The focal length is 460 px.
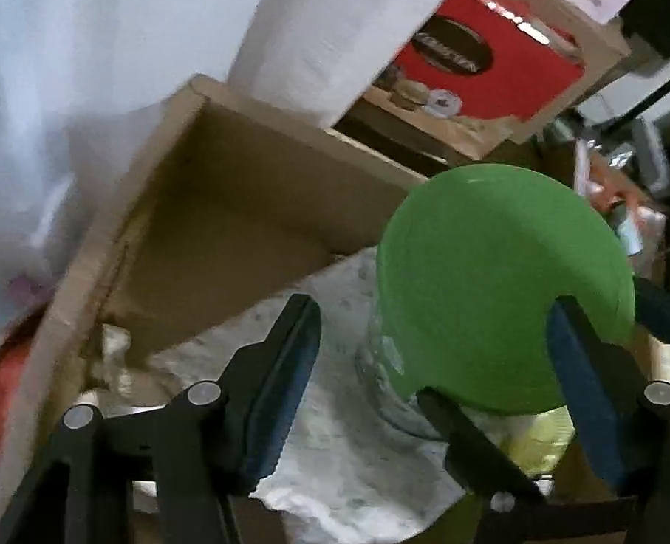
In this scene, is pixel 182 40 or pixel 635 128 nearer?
pixel 182 40

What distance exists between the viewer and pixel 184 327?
256 mm

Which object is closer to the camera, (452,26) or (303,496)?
(303,496)

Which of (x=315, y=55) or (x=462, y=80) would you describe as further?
(x=462, y=80)

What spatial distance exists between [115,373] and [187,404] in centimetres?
16.6

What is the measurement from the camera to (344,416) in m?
0.223

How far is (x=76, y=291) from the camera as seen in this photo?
16.1cm

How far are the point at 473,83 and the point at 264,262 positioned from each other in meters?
0.413

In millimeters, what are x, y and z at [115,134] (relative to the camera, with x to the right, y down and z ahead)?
(-132, -72, 237)

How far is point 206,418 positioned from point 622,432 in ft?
0.256

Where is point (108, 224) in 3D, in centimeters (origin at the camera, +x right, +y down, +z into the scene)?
(-9.6, -1.5, 17.5)

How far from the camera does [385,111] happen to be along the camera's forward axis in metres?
0.625

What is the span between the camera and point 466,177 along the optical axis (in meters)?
0.147

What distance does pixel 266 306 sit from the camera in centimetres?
26.8

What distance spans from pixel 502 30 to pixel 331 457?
19.20 inches

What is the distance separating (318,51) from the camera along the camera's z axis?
0.212 meters

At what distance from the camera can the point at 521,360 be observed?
0.131m

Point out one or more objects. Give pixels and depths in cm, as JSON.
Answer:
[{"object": "green-lidded can", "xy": [496, 288], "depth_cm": 13.9}]
